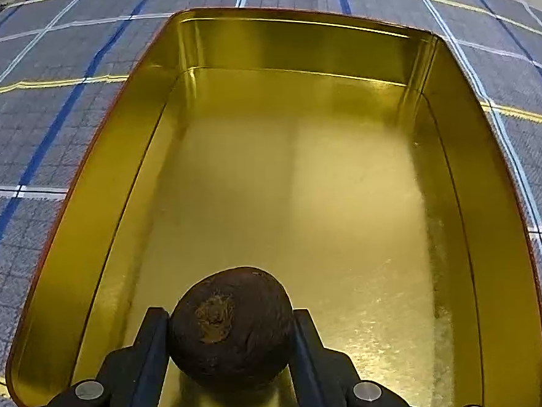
**How wide should I open the fingers to get around the dark brown fruit at x=229, y=337? Tell me briefly.**
The span of the dark brown fruit at x=229, y=337 from edge to edge is 0.037 m.

**How far away from the viewer does the dark brown fruit at x=229, y=337 sit? Tell me briefly.**
The distance between the lens and the dark brown fruit at x=229, y=337 is 0.102 m.

